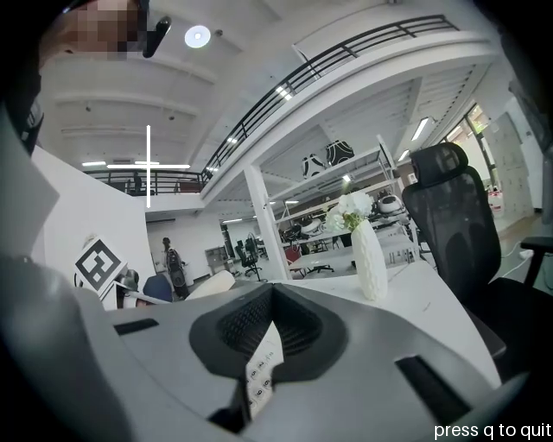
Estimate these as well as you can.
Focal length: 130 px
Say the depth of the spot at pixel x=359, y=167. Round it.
Around 177 centimeters
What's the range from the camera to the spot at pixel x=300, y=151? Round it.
Around 276 centimeters
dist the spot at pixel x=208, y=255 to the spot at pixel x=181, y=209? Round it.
Around 209 centimeters
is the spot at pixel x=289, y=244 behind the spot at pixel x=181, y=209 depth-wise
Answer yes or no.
No
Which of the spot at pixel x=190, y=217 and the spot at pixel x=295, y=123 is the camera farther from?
The spot at pixel x=190, y=217
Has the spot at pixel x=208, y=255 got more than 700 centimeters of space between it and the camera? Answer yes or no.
No
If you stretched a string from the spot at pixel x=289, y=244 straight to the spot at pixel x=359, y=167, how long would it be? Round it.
Around 168 centimeters
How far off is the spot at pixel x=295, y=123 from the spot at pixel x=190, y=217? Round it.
Around 473 centimeters
